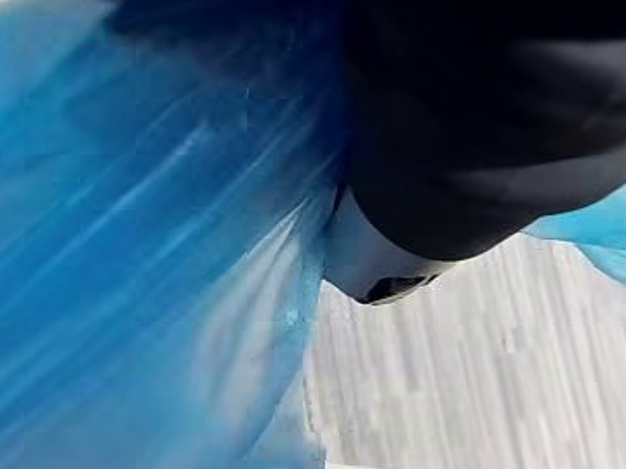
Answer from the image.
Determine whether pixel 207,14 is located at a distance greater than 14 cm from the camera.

nope

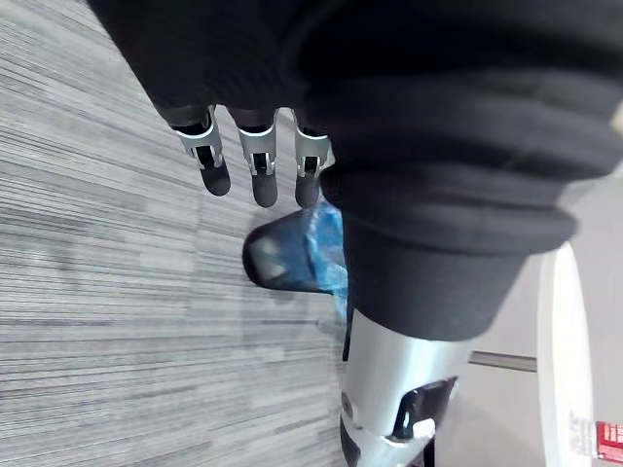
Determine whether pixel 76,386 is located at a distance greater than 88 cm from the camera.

nope

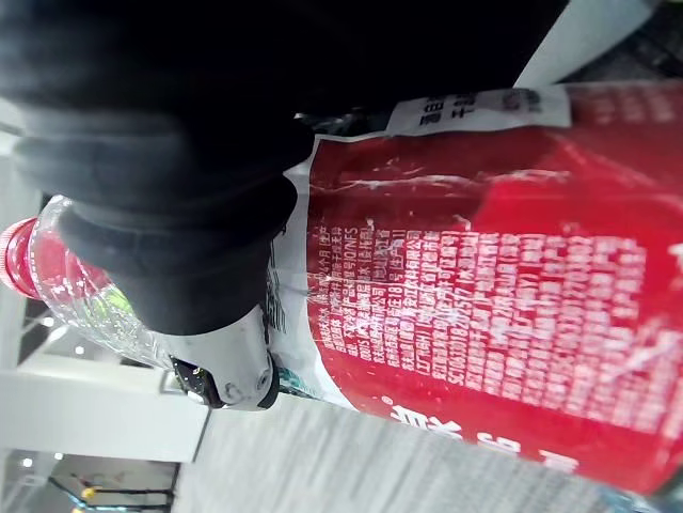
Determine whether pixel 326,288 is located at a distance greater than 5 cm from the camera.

yep

